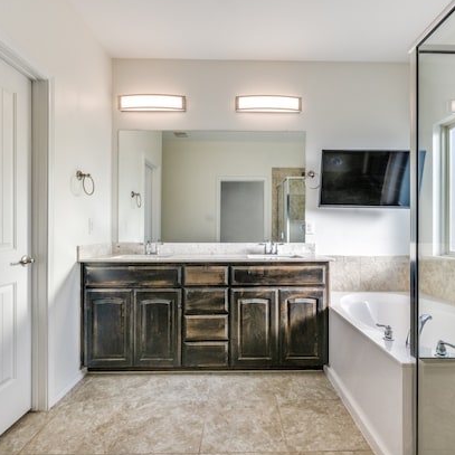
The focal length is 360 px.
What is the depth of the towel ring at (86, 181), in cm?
258.4
